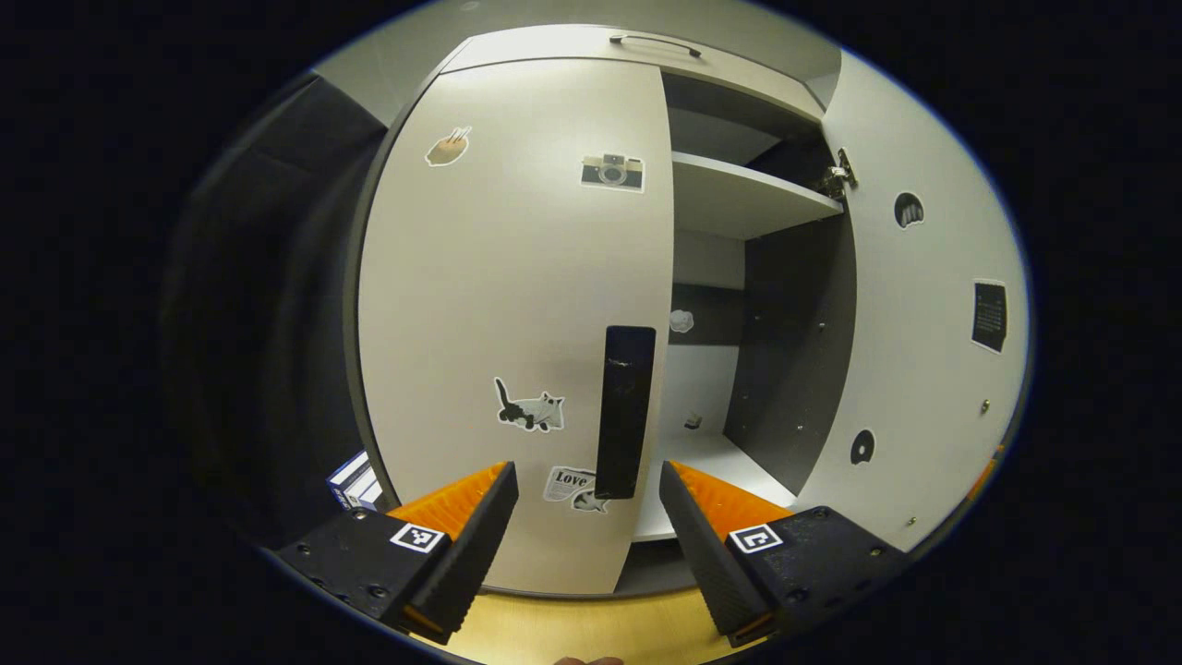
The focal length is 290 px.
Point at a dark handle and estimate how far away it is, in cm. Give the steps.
Location: (630, 347)
Edge pixels: (601, 411), (646, 414)
Apparent span = √((646 − 601)² + (414 − 411)²) = 45 px
Physical span ≈ 2.8 cm
Distance = focal length × physical span ÷ apparent span = 290 × 2.8 ÷ 45 = 18.0 cm
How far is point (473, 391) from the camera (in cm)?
20.8
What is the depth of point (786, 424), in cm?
35.1
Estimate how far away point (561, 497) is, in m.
0.23
